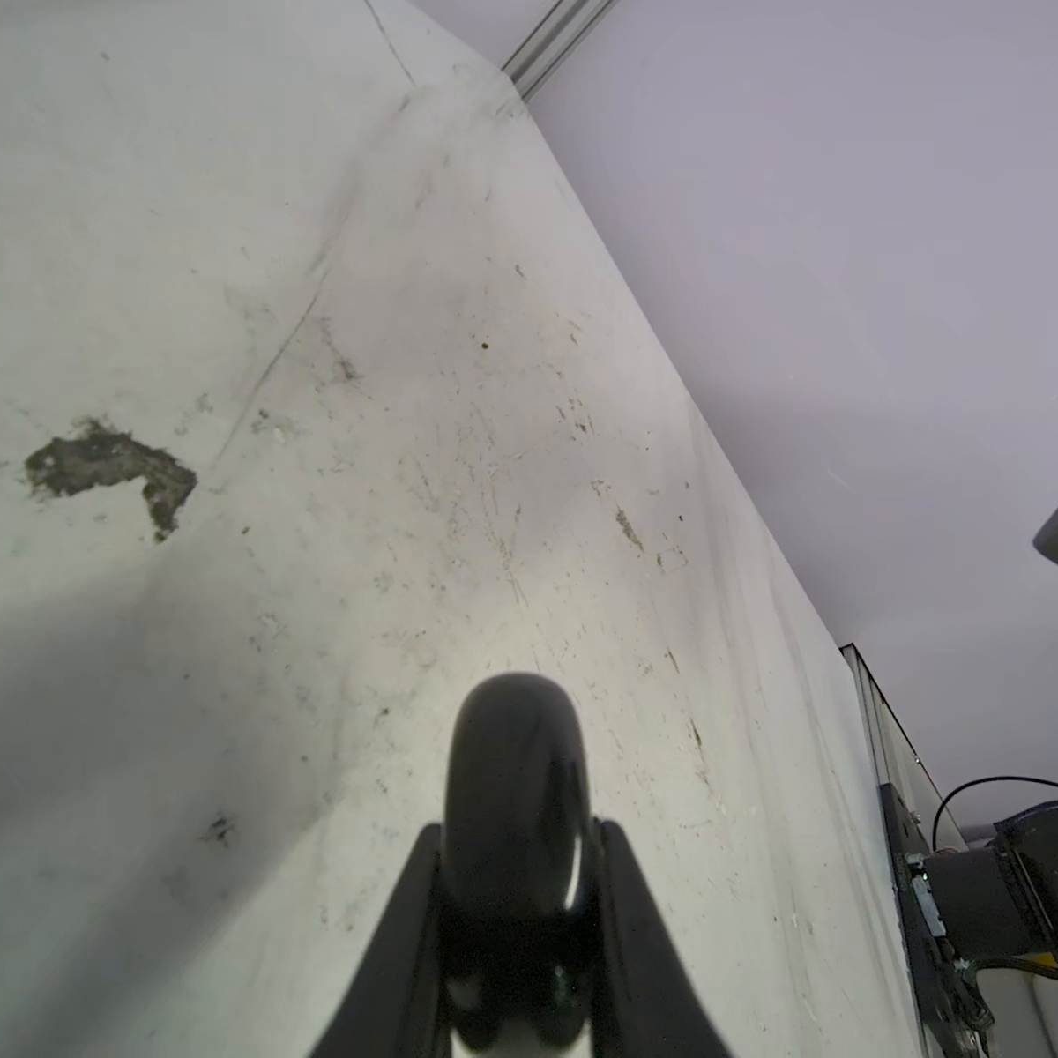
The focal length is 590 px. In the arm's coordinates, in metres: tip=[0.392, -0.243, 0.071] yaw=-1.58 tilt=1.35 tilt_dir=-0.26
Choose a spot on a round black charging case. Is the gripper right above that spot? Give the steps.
Round black charging case: pixel (517, 762)
Where the gripper would land: (330, 920)
Gap right in the picture ≈ -0.019 m (measured parallel to the ground, though from here the point appears right of the landing spot)
Gap up in the picture ≈ 0.004 m
Picture right, in the arm's axes = (cos(yaw), sin(yaw)) = (cos(-1.58), sin(-1.58)) = (-0.009, -1.000)
Picture up, in the arm's axes = (-sin(yaw), cos(yaw)) = (1.000, -0.009)
Move = gap right * picture right + gap up * picture up = -0.019 * (-0.009, -1.000) + 0.004 * (1.000, -0.009) = (0.004, 0.019) m
New position = tip + move = (0.392, -0.243) + (0.004, 0.019) = (0.396, -0.224) m
Distance to move = sqrt(0.004^2 + 0.019^2) = 0.019 m
Lined up (within 0.02 m)? 0.019 < 0.02, so yes
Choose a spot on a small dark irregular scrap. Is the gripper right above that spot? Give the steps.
Small dark irregular scrap: pixel (104, 473)
Where the gripper would land: (330, 920)
Gap right in the picture ≈ -0.075 m
Gap up in the picture ≈ 0.065 m
Picture right, in the arm's axes = (cos(yaw), sin(yaw)) = (cos(-1.58), sin(-1.58)) = (-0.009, -1.000)
Picture up, in the arm's axes = (-sin(yaw), cos(yaw)) = (1.000, -0.009)
Move = gap right * picture right + gap up * picture up = -0.075 * (-0.009, -1.000) + 0.065 * (1.000, -0.009) = (0.066, 0.074) m
New position = tip + move = (0.392, -0.243) + (0.066, 0.074) = (0.458, -0.169) m
Distance to move = sqrt(0.066^2 + 0.074^2) = 0.099 m
Lined up (within 0.02 m)? 0.099 >= 0.02, so no
